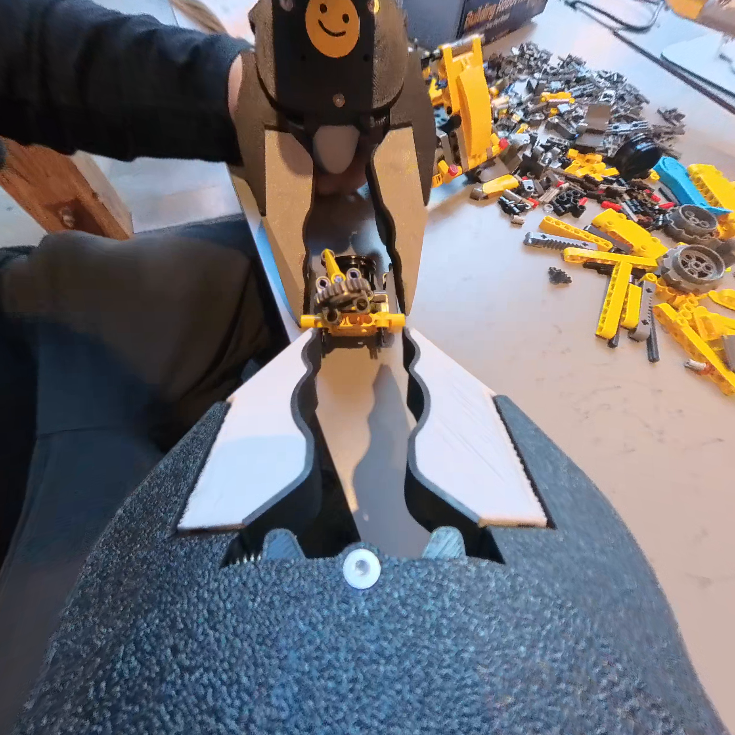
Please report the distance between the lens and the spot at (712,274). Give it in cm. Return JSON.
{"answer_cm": 22.7}
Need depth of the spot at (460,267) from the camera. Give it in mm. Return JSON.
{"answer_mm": 239}
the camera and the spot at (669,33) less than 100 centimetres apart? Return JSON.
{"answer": true}
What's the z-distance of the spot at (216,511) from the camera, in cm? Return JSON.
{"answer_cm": 6.4}
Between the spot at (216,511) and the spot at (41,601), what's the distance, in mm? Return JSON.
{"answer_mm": 244}
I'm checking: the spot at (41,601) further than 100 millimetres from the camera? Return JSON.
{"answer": true}
